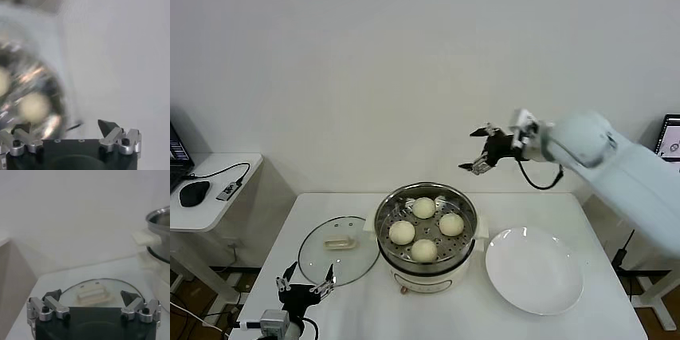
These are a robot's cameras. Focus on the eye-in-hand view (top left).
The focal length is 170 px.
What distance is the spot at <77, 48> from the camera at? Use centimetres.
68.1

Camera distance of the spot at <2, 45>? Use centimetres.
36.2

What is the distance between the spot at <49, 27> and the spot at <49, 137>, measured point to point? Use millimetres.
591

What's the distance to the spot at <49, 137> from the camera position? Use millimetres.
372

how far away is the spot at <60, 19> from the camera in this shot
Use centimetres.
82.9

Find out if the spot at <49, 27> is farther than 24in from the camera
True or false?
True

